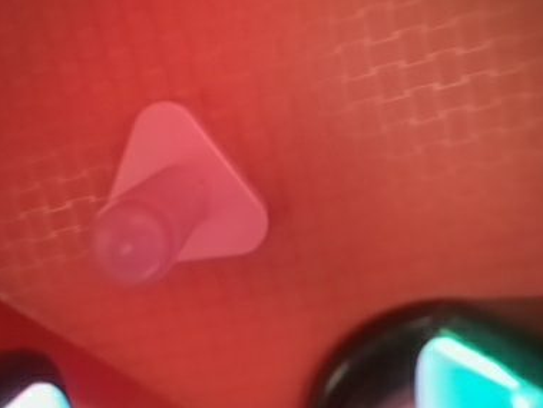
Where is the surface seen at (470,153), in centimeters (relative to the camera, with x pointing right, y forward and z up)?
(5.8, 13.8, 1.5)

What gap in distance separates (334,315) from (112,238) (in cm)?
8.2

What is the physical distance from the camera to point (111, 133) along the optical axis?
137 millimetres

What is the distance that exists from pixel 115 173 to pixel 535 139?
123 millimetres

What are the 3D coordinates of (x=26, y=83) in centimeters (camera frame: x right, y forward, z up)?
(-7.2, 13.5, 3.6)

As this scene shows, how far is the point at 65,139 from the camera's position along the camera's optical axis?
5.40 inches

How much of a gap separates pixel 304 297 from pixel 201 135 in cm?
5.8

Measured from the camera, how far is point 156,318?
0.14 m

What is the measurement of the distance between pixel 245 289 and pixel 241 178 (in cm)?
3.7

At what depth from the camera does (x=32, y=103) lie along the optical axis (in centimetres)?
13.6

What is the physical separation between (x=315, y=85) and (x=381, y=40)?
2.2 cm

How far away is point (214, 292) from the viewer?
14.4 centimetres

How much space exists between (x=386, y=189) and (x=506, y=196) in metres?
0.04

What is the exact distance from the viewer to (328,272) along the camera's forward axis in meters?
0.14

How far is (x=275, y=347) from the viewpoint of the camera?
14.7cm

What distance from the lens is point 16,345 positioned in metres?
0.14

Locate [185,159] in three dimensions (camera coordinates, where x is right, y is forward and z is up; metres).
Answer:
(-0.023, 0.125, 0.012)

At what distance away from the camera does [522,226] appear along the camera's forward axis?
14.1 centimetres
